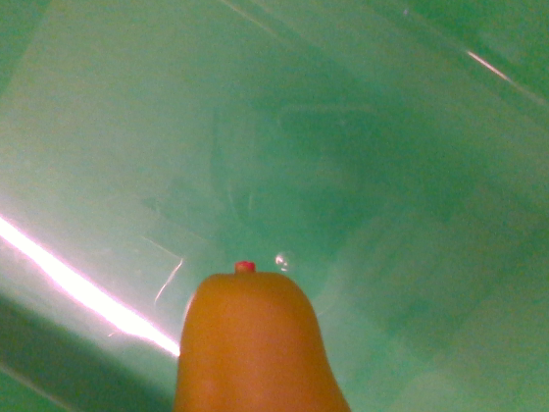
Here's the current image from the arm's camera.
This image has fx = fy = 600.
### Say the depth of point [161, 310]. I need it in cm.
~28 cm

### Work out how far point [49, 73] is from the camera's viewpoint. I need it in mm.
~261 mm

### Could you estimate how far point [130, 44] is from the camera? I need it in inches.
~10 in

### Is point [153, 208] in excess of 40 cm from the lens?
Nope

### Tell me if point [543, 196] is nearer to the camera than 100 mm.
Nope

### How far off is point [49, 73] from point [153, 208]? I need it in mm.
~72 mm

